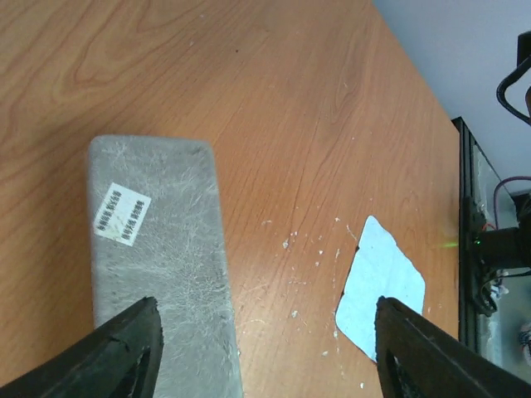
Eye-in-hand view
Query: Can you tell me the distance from the gripper's fingers to the grey case seen at (174, 263)?
Options: 8.6cm | 3.2cm | 1.9cm | 5.2cm
Result: 8.6cm
Query: how far the light blue cloth seen at (382, 271) from gripper fingers
Options: 3.2cm | 14.0cm | 29.0cm | 6.7cm
Result: 29.0cm
